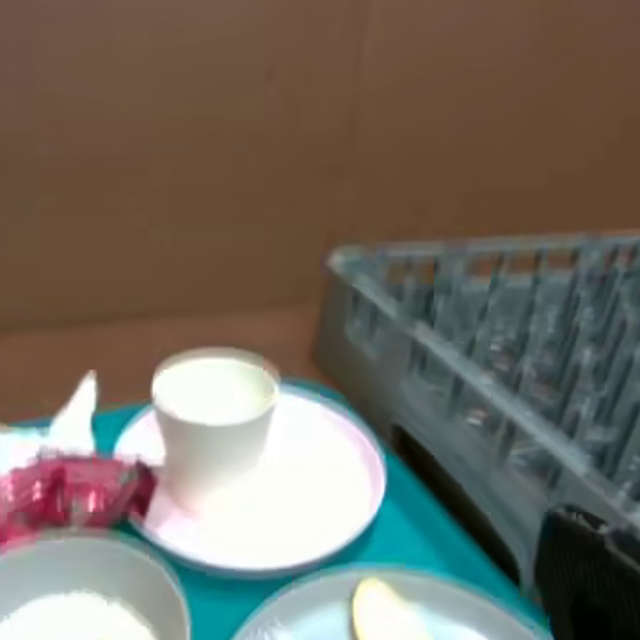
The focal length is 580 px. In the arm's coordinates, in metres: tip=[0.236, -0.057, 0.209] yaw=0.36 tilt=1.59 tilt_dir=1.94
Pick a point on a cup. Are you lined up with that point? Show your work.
Cup: pixel (214, 383)
Spot straight below the gripper: below the picture
Error right in the picture ≈ -0.025 m
Error up in the picture ≈ 0.260 m
Picture right, in the arm's axes = (cos(yaw), sin(yaw)) = (cos(0.36), sin(0.36)) = (0.936, 0.352)
Picture up, in the arm's axes = (-sin(yaw), cos(yaw)) = (-0.352, 0.936)
Move = error right × picture right + error up × picture up = -0.025 × (0.936, 0.352) + 0.260 × (-0.352, 0.936) = (-0.115, 0.235) m
Target = tip + move = (0.236, -0.057) + (-0.115, 0.235) = (0.121, 0.178) m
Distance to move = √((-0.115)² + 0.235²) = 0.262 m
Lined up (within 0.02 m)? 0.262 ≥ 0.02, so no
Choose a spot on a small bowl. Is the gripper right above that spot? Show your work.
Small bowl: pixel (104, 566)
Spot straight below the gripper: below the picture
Error right in the picture ≈ -0.071 m
Error up in the picture ≈ 0.142 m
Picture right, in the arm's axes = (cos(yaw), sin(yaw)) = (cos(0.36), sin(0.36)) = (0.936, 0.352)
Picture up, in the arm's axes = (-sin(yaw), cos(yaw)) = (-0.352, 0.936)
Move = error right × picture right + error up × picture up = -0.071 × (0.936, 0.352) + 0.142 × (-0.352, 0.936) = (-0.116, 0.108) m
Target = tip + move = (0.236, -0.057) + (-0.116, 0.108) = (0.120, 0.051) m
Distance to move = √((-0.116)² + 0.108²) = 0.158 m
Lined up (within 0.02 m)? 0.158 ≥ 0.02, so no
